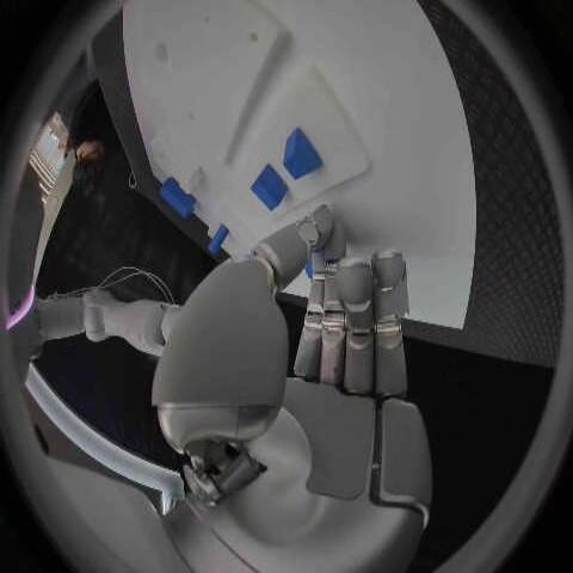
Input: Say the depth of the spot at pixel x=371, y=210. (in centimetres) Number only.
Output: 9.7
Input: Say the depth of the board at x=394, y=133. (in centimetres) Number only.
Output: 5.4
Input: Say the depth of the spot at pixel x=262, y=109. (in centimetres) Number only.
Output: 7.7
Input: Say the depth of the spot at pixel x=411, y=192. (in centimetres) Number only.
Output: 7.0
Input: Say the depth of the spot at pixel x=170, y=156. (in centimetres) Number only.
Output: 14.9
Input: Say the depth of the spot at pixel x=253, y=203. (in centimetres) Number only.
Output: 16.1
